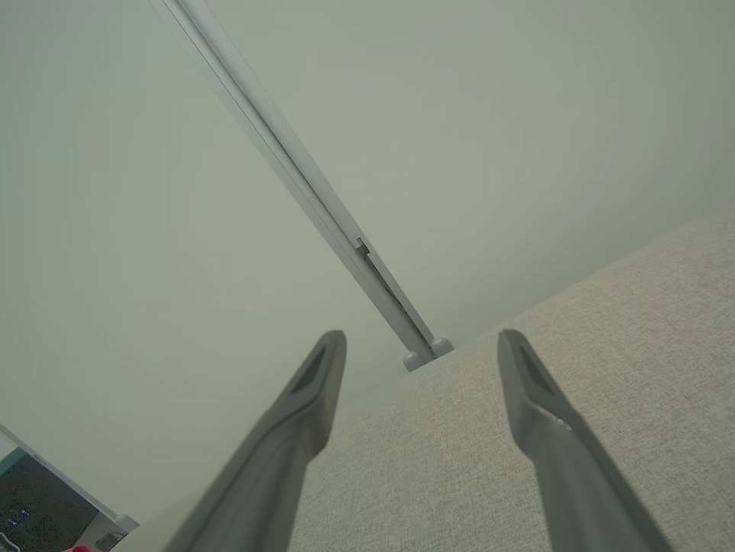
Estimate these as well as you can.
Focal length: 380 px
The camera sees the spot at x=143, y=386 at a depth of 0.914 metres.
Measured from the camera, the spot at x=204, y=395 is 0.904 metres away.
In this photo, of the spot at x=601, y=348 and the spot at x=435, y=212, the one closer to the camera is the spot at x=601, y=348.
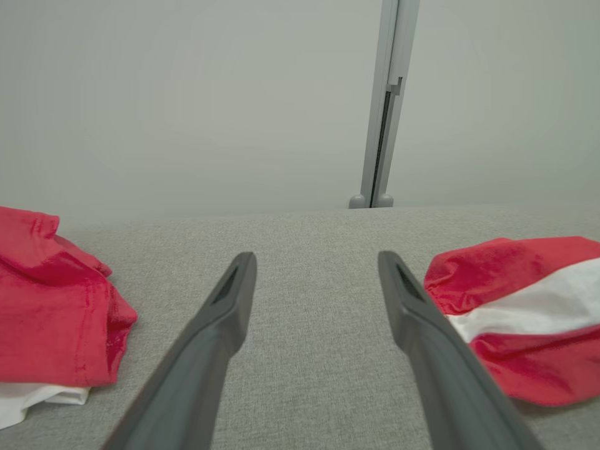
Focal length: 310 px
The camera sees the spot at x=105, y=424 at a depth of 0.176 metres.
Measured from the camera, the spot at x=125, y=62 is 0.587 metres away.
In this photo, of the spot at x=132, y=178 and the spot at x=51, y=427, the one closer to the camera is the spot at x=51, y=427.
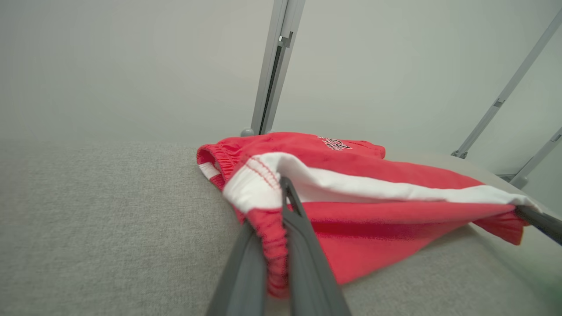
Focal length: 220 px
The camera sees the spot at x=137, y=134 at a depth of 0.542 metres.
Measured from the camera, the spot at x=500, y=100 is 0.903 metres away.
In this photo, of the spot at x=422, y=70 and the spot at x=92, y=162, the one closer to the camera is the spot at x=92, y=162.
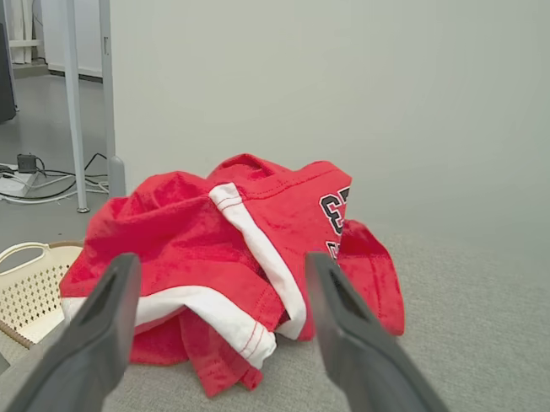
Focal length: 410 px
The camera sees the spot at x=154, y=52 at a depth of 0.878 metres.
Measured from the camera, the spot at x=156, y=13 is 0.848 metres away.
In this photo, of the spot at x=30, y=178 and the spot at x=372, y=329, the one closer to the camera is the spot at x=372, y=329.
